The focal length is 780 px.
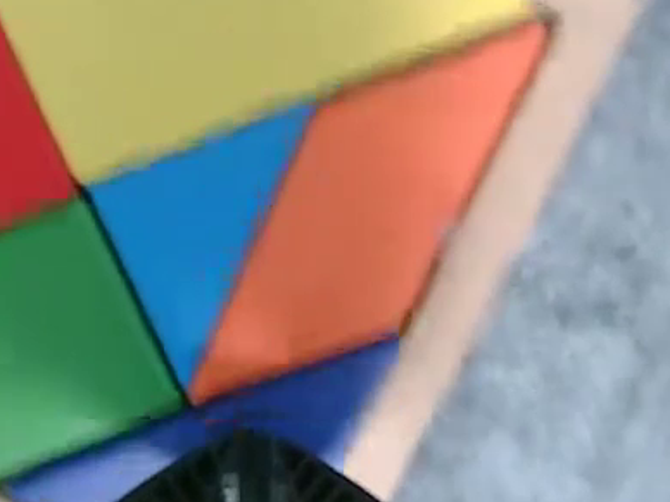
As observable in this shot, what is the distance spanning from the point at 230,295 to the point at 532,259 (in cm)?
5.0

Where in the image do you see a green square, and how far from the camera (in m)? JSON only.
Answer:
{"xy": [21, 335], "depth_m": 0.113}

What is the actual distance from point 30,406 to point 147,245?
0.031 m

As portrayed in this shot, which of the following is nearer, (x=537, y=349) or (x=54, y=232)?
(x=54, y=232)

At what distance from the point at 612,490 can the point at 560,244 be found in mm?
46

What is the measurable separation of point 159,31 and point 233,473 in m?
0.062

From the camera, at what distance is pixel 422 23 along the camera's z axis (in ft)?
0.367

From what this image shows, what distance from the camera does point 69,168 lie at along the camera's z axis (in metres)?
0.109

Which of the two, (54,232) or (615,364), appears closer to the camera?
(54,232)

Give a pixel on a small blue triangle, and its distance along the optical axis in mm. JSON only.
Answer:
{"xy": [176, 232], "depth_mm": 113}

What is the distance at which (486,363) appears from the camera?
0.131m

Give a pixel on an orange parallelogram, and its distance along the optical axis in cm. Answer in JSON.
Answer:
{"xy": [375, 206], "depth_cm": 11.5}

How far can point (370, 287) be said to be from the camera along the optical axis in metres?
0.118

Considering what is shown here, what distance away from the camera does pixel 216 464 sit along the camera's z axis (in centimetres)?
10.7

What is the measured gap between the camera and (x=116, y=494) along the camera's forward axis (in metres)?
0.121

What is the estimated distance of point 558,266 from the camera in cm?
12.9

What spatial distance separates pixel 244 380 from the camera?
0.119 metres

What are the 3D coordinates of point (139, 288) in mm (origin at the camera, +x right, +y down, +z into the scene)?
(-29, 6, 114)

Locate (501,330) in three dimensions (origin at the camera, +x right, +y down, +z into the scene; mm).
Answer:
(28, 13, 130)

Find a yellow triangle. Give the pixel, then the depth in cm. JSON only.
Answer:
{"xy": [204, 16], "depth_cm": 10.8}

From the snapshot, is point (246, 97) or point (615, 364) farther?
point (615, 364)
